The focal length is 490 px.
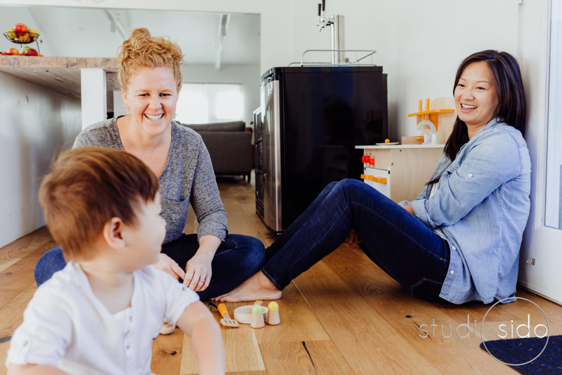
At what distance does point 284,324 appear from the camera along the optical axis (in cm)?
141

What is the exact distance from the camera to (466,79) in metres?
1.64

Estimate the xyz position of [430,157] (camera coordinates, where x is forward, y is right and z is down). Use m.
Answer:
(2.18, 0.67, -0.13)

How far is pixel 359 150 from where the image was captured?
2.64m

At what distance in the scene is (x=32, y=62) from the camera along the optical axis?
2.28 meters

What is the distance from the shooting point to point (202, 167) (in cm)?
155

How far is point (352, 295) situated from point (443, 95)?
119cm

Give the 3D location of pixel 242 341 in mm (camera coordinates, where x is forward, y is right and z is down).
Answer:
(1285, -101, 405)

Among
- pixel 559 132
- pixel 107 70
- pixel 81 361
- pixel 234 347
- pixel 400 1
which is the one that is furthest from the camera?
pixel 400 1

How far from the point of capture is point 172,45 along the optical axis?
136cm

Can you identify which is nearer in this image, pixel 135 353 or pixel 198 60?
pixel 135 353

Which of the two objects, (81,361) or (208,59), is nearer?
(81,361)

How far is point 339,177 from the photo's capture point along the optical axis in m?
2.64

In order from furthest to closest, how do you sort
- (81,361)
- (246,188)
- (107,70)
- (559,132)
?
(246,188)
(107,70)
(559,132)
(81,361)

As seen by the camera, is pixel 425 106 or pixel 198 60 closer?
pixel 425 106

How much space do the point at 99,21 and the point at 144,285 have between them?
8966mm

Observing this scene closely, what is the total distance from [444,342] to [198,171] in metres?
0.87

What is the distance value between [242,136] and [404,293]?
458 cm

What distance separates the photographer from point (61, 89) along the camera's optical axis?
298 cm

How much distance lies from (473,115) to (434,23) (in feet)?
3.29

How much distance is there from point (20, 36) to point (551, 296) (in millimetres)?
2869

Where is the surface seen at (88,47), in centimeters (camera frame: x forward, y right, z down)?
(964, -380, -277)

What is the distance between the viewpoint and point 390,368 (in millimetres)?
1106
